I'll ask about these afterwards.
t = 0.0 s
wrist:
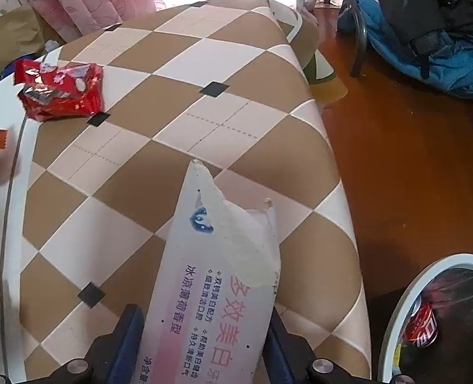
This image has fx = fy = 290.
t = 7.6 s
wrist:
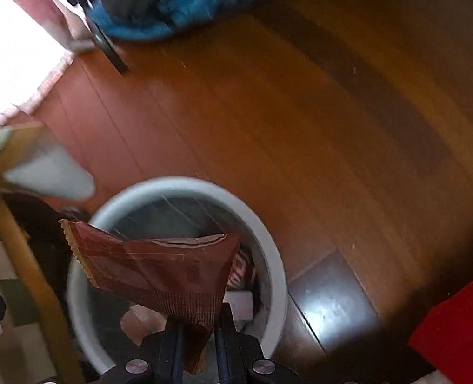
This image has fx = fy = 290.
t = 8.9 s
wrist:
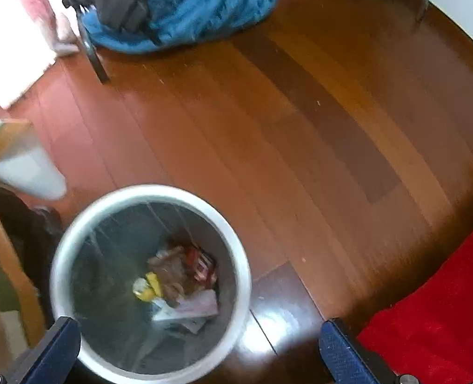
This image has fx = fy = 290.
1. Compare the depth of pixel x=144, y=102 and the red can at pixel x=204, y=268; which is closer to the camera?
the red can at pixel x=204, y=268
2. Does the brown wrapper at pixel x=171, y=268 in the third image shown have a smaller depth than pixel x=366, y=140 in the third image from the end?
yep
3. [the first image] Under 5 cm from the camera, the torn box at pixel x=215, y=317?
nope
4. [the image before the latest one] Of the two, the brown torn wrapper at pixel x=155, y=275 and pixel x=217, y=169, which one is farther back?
pixel x=217, y=169
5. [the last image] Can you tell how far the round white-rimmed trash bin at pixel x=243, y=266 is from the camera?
around 31.5 cm
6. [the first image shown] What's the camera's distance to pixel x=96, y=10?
around 58.5 cm
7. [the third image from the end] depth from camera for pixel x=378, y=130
around 65.7 cm
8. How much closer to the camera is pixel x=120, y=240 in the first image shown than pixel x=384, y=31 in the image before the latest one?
49.4 cm
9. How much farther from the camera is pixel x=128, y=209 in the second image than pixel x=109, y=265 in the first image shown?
18.1 cm
